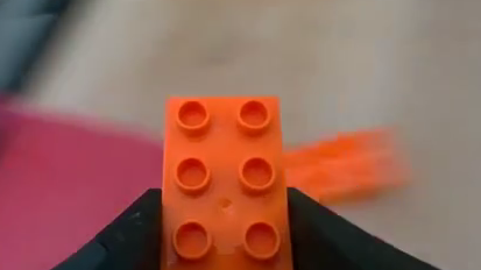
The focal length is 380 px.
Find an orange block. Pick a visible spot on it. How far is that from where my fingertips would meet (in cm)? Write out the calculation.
Where the fingertips would meet: pixel (226, 206), depth ≈ 11.0 cm
Orange block: pixel (347, 167), depth ≈ 19.6 cm
Ahead = object depth - fingertip depth = 19.6 - 11.0 = 8.6 cm
Right of the fingertips ≈ 7.1 cm
Down from the fingertips ≈ -0.5 cm
Total distance = √(ahead² + right² + down²) = √(8.6² + 7.1² + (-0.5)²) = 11.2 cm
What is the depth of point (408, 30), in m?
0.237
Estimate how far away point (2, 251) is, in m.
0.286
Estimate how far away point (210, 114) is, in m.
0.100
